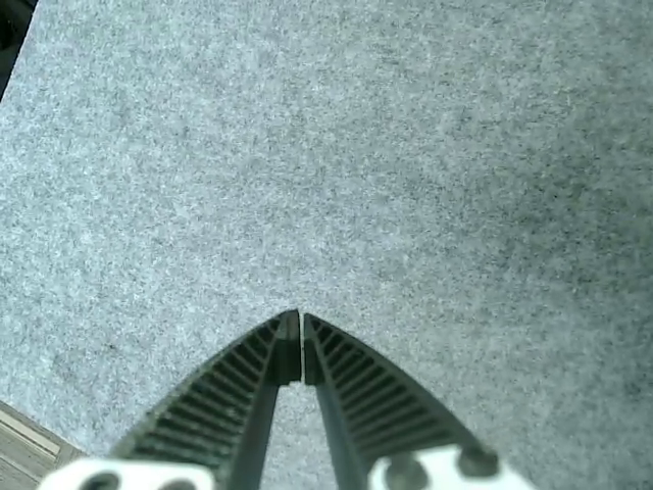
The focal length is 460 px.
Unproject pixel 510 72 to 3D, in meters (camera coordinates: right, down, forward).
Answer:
(0.110, -0.102, 0.272)

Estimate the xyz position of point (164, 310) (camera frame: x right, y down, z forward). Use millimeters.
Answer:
(-109, 45, 317)

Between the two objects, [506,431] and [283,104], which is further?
[283,104]

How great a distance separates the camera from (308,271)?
0.296m

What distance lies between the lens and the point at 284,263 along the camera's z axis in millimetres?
299

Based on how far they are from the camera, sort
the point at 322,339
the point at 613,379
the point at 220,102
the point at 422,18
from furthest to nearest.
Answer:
the point at 220,102, the point at 422,18, the point at 613,379, the point at 322,339

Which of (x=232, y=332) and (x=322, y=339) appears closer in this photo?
(x=322, y=339)

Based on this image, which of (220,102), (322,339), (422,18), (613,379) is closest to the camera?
(322,339)

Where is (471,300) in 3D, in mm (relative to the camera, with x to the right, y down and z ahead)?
(88, 33, 274)

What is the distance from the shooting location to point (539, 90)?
268mm

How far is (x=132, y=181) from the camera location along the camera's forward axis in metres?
0.325

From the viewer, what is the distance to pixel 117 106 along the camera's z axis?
0.328 metres

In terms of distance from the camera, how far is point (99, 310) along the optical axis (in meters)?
0.327

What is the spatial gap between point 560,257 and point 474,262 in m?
0.047

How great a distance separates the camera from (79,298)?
0.331 m

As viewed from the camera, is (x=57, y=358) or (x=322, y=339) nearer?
(x=322, y=339)

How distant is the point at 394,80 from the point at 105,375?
0.915ft

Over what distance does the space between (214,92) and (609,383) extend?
30.0 centimetres

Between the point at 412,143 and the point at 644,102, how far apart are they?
0.128 m

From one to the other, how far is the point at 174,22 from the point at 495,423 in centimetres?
33.2

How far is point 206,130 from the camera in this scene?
0.314 metres

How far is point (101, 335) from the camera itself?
0.326 metres
